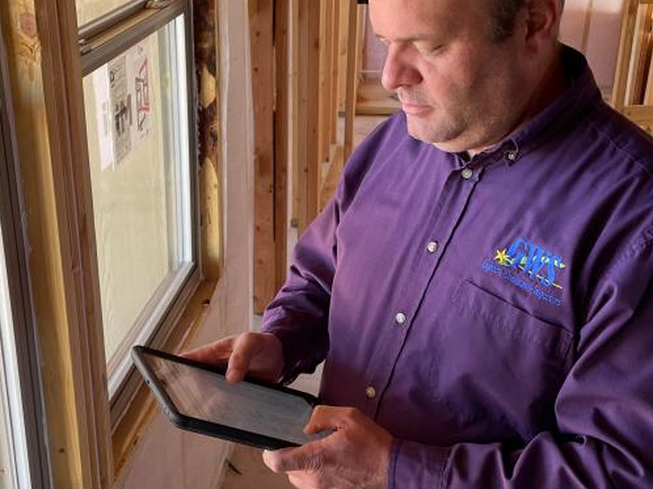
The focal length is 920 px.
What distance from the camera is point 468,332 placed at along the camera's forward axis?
1.17 m

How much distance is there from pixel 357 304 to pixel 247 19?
4.93 feet

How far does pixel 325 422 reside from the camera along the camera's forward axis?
1.11m

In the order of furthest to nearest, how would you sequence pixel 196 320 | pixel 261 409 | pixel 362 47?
pixel 362 47 > pixel 196 320 > pixel 261 409

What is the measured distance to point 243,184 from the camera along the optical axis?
2.74m

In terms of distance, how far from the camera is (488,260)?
3.80 ft

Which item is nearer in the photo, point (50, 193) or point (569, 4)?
point (50, 193)

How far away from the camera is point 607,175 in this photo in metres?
1.09

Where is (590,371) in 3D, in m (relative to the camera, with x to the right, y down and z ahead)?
(0.30, 0.14, 1.05)

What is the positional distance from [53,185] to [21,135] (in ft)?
0.28

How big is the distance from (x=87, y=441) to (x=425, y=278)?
2.24ft

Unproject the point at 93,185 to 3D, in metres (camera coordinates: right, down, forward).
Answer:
(-0.48, -0.12, 1.92)

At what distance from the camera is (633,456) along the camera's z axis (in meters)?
1.02

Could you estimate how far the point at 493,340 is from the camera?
3.78 feet

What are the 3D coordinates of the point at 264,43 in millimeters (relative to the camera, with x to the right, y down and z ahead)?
(-207, -664, 3056)

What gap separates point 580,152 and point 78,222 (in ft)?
2.56

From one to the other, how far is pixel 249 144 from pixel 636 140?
1.78 m

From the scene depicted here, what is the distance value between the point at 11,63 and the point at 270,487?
1.84 metres

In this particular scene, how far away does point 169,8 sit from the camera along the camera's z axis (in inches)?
82.0

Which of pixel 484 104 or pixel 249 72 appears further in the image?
pixel 249 72

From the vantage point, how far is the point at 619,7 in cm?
663

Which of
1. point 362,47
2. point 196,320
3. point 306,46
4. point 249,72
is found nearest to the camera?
point 196,320

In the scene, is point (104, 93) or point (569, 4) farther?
point (569, 4)
